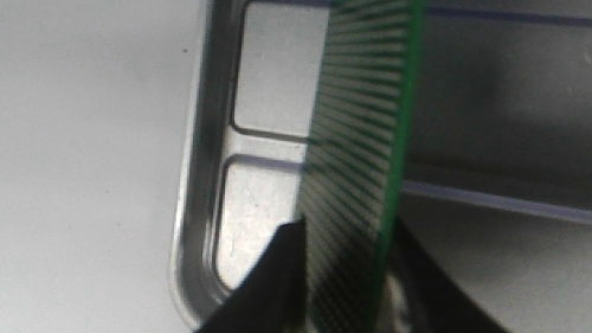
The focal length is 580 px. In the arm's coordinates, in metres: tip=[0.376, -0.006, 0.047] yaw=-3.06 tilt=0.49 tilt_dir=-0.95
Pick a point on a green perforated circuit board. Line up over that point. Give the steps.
Green perforated circuit board: at (348, 194)
Spot straight below the gripper: (342, 263)
Offset right in the picture ≈ 0.002 m
Offset up in the picture ≈ 0.014 m
Picture right, in the arm's axes = (cos(yaw), sin(yaw)) = (cos(-3.06), sin(-3.06)) = (-0.997, -0.082)
Picture up, in the arm's axes = (-sin(yaw), cos(yaw)) = (0.082, -0.997)
Move = offset right * picture right + offset up * picture up = 0.002 * (-0.997, -0.082) + 0.014 * (0.082, -0.997) = (-0.001, -0.014) m
Target = tip + move = (0.376, -0.006) + (-0.001, -0.014) = (0.375, -0.020) m
Length of the move = sqrt((-0.001)^2 + (-0.014)^2) = 0.014 m
Already lined up (within 0.02 m)? 0.014 < 0.02, so yes
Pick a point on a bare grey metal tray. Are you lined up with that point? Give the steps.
Bare grey metal tray: at (559, 173)
Spot straight below the gripper: (342, 263)
Offset right in the picture ≈ 0.044 m
Offset up in the picture ≈ 0.016 m
Picture right, in the arm's axes = (cos(yaw), sin(yaw)) = (cos(-3.06), sin(-3.06)) = (-0.997, -0.082)
Picture up, in the arm's axes = (-sin(yaw), cos(yaw)) = (0.082, -0.997)
Move = offset right * picture right + offset up * picture up = 0.044 * (-0.997, -0.082) + 0.016 * (0.082, -0.997) = (-0.043, -0.020) m
Target = tip + move = (0.376, -0.006) + (-0.043, -0.020) = (0.333, -0.026) m
Length of the move = sqrt((-0.043)^2 + (-0.020)^2) = 0.047 m
Lined up (within 0.02 m)? 0.047 >= 0.02, so no
